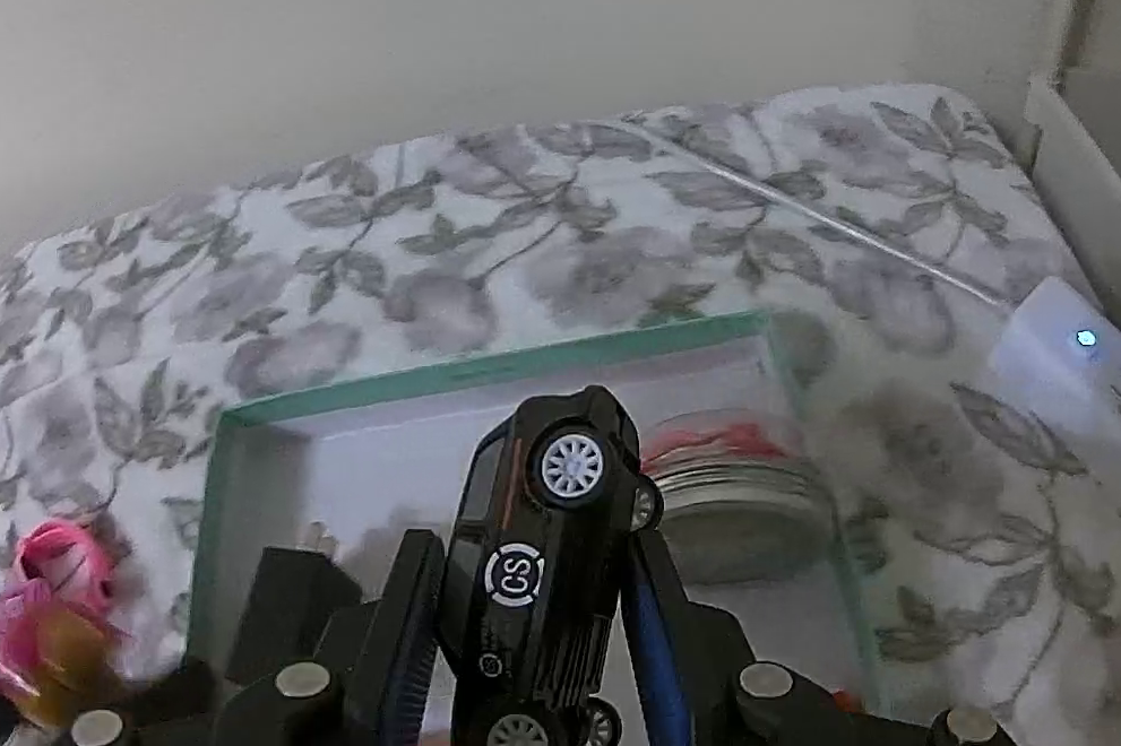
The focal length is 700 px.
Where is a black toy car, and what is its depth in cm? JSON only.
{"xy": [545, 588], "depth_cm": 9.7}
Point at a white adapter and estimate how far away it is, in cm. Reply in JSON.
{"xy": [1067, 362], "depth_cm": 21.7}
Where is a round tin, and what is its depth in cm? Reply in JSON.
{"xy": [739, 496], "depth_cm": 17.8}
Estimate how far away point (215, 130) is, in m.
0.41
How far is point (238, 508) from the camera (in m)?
0.27
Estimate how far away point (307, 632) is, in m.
0.21
